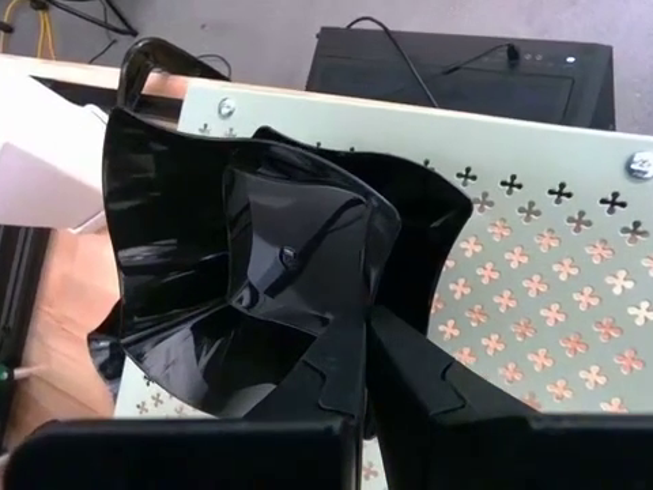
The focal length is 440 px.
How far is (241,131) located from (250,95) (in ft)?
0.056

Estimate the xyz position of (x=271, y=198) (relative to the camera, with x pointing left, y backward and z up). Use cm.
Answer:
(1.6, -12.5, 1.3)

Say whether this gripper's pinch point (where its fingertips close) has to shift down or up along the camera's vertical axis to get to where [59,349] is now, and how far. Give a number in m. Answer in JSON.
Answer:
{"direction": "down", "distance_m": 0.096}

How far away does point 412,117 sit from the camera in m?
0.173

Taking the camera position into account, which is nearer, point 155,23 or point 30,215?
point 30,215

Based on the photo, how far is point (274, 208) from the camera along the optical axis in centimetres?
12.5

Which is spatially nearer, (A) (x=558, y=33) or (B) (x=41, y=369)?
(B) (x=41, y=369)

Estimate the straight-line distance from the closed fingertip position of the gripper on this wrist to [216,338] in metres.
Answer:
0.051

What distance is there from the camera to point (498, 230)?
0.157 meters

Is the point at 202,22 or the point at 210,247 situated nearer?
the point at 210,247

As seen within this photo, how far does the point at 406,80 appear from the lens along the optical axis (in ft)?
2.046

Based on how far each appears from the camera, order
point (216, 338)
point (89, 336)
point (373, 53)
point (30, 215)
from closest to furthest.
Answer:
point (216, 338), point (30, 215), point (89, 336), point (373, 53)

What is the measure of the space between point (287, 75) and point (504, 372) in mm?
1312

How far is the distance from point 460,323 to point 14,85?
0.369m

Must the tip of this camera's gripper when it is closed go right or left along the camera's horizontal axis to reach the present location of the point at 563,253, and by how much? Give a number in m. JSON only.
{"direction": "right", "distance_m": 0.069}

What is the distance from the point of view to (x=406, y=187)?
0.132m

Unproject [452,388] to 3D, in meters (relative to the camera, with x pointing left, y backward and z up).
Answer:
(-0.018, -0.064, -0.021)

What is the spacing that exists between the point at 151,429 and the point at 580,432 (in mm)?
34

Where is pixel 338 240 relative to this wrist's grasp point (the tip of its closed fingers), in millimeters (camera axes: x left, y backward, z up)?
(7, -7, 20)

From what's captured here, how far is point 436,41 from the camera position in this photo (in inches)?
23.69

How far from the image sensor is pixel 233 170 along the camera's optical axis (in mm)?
130

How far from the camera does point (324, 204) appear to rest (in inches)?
4.63

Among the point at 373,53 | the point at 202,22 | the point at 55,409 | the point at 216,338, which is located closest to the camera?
the point at 216,338

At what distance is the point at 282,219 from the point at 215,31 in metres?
1.572

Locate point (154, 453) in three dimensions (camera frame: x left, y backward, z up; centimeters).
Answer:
(1.4, -3.5, -1.7)

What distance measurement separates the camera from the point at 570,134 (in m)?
0.148

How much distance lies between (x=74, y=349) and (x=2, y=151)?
24.1 cm
